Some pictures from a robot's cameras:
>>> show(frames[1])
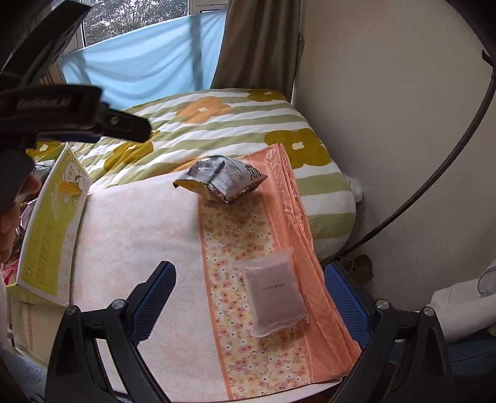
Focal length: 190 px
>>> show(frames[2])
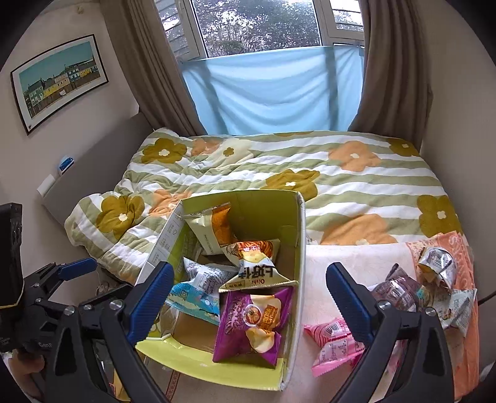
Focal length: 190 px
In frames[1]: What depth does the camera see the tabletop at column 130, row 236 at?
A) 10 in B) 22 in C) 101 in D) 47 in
A
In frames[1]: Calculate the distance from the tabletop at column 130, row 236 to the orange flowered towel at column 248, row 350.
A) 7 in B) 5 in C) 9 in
C
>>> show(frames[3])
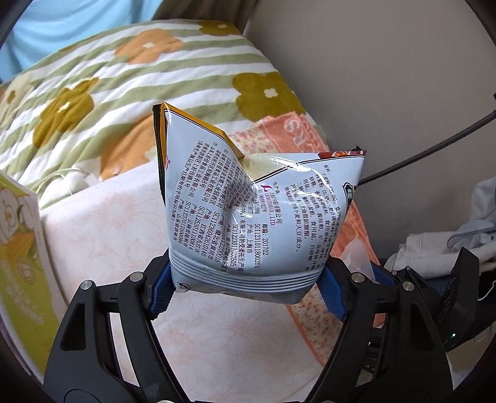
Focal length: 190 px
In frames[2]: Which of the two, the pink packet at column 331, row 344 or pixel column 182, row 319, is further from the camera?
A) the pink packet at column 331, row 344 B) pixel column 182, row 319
B
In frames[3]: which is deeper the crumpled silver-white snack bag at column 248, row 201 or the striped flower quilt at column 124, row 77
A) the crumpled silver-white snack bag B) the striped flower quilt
B
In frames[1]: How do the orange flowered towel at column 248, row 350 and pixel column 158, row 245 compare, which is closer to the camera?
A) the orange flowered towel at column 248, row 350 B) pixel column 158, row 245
A
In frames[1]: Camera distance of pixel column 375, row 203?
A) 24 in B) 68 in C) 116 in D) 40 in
A
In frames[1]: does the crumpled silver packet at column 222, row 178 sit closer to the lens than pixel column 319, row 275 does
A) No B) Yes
A
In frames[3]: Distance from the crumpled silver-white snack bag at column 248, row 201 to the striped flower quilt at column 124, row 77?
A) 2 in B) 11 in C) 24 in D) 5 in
C
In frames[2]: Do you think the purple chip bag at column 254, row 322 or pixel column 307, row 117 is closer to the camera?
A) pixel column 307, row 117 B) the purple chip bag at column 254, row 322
B
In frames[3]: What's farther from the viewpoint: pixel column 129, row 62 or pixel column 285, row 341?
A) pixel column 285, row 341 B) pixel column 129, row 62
B
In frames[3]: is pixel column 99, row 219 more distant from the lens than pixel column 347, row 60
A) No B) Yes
A
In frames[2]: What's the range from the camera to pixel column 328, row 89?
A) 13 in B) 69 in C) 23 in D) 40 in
D
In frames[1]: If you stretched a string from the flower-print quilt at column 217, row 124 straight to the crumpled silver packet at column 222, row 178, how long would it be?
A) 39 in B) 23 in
B
